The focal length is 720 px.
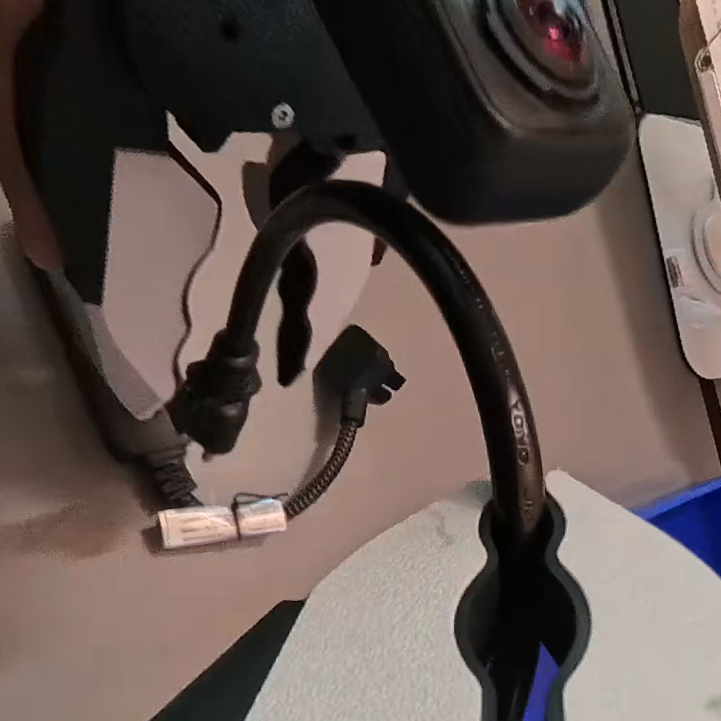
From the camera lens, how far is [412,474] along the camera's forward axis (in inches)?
16.85

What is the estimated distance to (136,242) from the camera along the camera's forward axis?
0.203 meters

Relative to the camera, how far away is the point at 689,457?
546mm

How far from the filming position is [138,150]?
190 millimetres

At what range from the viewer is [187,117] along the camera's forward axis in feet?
0.607

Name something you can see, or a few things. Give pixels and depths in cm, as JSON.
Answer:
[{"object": "plug", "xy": [218, 385], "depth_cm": 24.4}]

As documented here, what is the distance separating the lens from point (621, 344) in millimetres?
545
